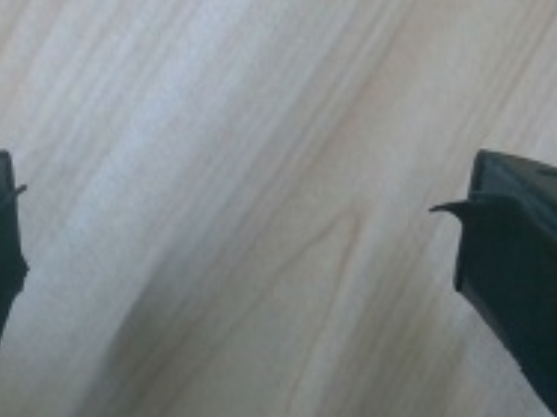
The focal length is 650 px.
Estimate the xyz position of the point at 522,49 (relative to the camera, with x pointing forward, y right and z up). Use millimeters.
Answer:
(135, 48, 32)

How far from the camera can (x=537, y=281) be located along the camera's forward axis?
88mm

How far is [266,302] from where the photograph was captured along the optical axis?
4.80 inches

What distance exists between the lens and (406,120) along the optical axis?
0.132 metres

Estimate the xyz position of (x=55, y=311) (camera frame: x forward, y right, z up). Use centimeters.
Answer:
(12.2, -4.4, -2.0)

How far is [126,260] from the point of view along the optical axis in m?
0.125

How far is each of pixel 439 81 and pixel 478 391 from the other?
59 mm

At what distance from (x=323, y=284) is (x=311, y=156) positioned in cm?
2.6

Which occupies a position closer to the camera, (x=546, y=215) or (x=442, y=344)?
(x=546, y=215)

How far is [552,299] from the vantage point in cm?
8.5

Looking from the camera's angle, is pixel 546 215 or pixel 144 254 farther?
pixel 144 254

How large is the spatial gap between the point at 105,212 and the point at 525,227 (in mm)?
77

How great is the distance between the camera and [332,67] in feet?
0.445

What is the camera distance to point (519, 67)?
0.134m

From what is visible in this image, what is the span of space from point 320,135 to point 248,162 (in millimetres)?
15

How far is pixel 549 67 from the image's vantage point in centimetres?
13.4

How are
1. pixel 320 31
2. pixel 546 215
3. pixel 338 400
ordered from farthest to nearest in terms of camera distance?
pixel 320 31
pixel 338 400
pixel 546 215

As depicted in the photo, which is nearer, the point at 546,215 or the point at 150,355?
the point at 546,215

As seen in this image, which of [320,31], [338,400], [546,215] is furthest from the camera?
[320,31]

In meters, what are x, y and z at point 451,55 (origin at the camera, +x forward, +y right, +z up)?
(0.136, 0.034, 0.031)

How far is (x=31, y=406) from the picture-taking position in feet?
0.384

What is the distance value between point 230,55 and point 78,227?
0.048m
